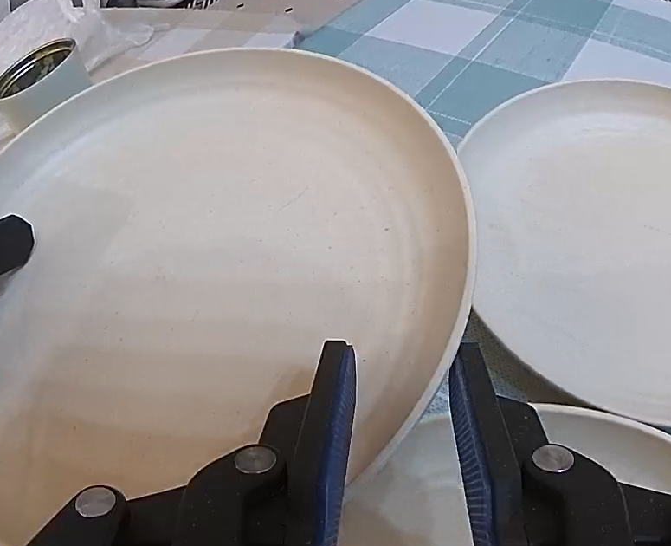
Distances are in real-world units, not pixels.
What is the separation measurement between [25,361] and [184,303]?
6.5 cm

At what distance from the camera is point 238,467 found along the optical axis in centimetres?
7.7

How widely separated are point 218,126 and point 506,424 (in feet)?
0.564

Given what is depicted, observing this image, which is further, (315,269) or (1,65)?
(1,65)

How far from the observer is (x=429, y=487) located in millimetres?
167

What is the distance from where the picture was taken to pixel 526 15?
1.250ft

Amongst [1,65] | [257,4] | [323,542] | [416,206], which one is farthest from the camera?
[257,4]

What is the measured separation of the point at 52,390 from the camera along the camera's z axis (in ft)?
0.530

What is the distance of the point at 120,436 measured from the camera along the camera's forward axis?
0.152 m

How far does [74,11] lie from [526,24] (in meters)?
0.582

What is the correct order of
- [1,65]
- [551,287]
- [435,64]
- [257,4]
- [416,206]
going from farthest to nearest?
[257,4] → [1,65] → [435,64] → [551,287] → [416,206]

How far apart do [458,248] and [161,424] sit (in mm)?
105

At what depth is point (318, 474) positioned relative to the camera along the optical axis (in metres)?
0.077

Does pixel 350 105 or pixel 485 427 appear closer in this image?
pixel 485 427

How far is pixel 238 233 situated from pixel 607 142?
21.1 cm

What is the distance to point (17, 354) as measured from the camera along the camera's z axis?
168 mm

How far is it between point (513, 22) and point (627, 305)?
0.274 metres

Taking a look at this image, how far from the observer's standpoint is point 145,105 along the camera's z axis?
21.7 cm

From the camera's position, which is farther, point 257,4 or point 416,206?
point 257,4

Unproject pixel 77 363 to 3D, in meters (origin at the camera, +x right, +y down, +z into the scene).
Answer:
(-0.090, 0.033, 0.168)

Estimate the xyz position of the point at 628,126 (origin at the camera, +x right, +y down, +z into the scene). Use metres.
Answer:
(0.169, -0.083, 0.266)

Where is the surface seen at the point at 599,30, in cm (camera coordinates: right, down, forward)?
(20.8, -19.2, 35.4)

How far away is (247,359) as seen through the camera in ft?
0.536
